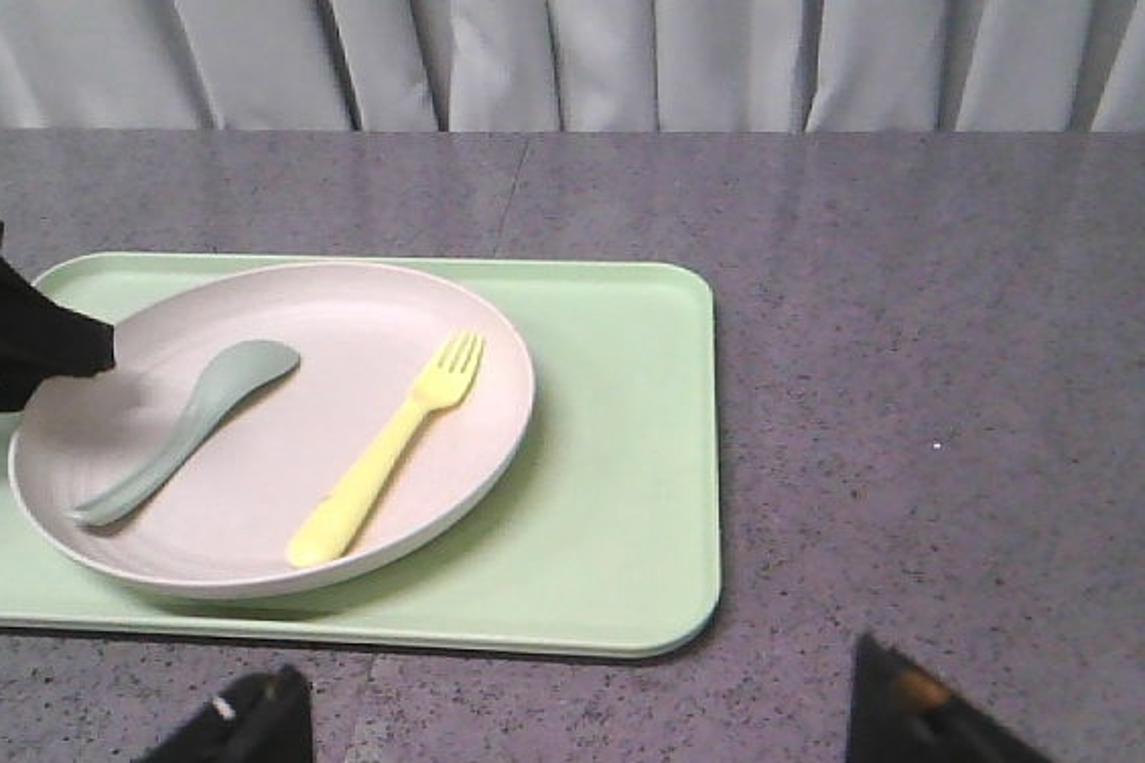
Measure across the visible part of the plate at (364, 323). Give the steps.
True size ≈ 21.9 cm
Edge pixels: (14, 491), (532, 371)
Size in pixels = √((532 - 14)² + (491 - 371)²) = 532 px
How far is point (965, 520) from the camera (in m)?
0.415
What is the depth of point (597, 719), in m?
0.351
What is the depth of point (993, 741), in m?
0.090
